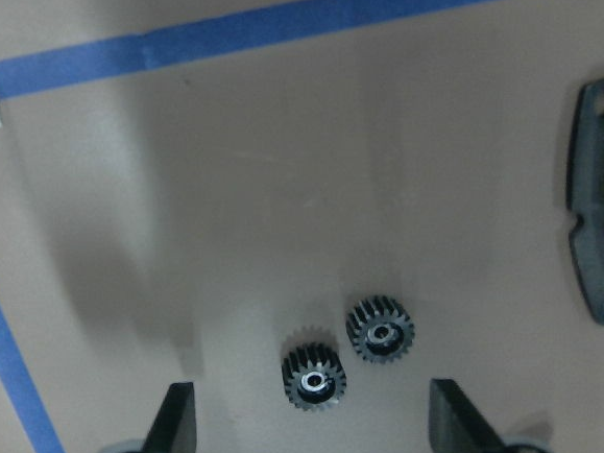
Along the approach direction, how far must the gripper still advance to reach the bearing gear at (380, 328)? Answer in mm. Still 10 mm.
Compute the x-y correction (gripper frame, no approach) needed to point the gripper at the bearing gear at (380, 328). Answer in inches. Move the gripper 1.0 in right and 0.8 in up.
